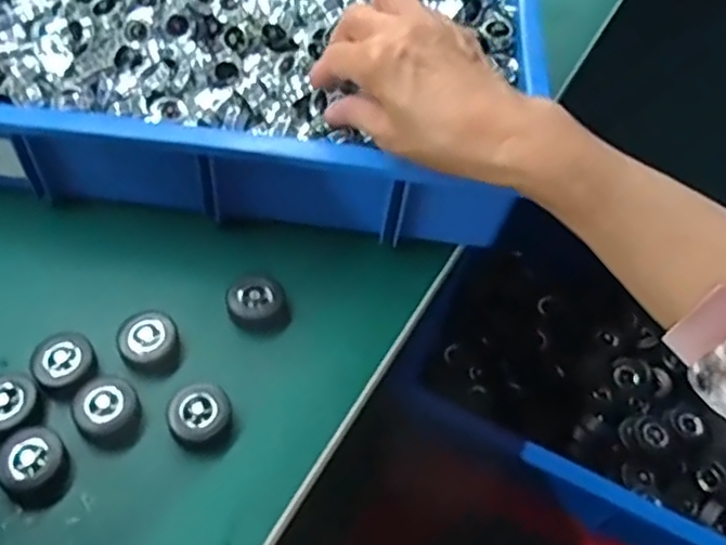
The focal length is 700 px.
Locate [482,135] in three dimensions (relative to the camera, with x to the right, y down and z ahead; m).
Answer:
(0.063, -0.073, 0.373)

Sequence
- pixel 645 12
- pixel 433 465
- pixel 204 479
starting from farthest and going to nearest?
1. pixel 645 12
2. pixel 433 465
3. pixel 204 479

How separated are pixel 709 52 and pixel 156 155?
1785 mm

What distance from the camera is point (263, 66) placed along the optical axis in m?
0.496

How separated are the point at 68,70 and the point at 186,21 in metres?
0.093

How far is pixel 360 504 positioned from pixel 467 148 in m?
0.780

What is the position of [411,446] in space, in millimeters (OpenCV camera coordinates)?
(68, 251, 1040)

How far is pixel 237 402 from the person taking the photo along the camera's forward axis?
1.426 feet

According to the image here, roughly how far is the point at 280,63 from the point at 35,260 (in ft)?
0.735

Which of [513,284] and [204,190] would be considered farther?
[513,284]

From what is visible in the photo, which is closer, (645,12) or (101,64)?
(101,64)

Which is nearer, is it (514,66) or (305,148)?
(305,148)

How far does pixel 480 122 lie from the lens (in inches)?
14.57

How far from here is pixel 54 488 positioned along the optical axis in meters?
0.386

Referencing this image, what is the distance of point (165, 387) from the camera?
0.431m

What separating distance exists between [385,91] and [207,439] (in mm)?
226

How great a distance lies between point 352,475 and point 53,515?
70.0cm

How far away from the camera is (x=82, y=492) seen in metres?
0.391

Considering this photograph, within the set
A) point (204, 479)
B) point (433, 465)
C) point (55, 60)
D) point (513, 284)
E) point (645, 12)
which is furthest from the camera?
point (645, 12)

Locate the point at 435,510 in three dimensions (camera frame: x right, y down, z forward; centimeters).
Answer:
(10.1, 34.0, 103.9)

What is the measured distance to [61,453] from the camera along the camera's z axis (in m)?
0.393

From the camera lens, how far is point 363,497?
104.5cm

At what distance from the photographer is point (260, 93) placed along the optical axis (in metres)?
0.466
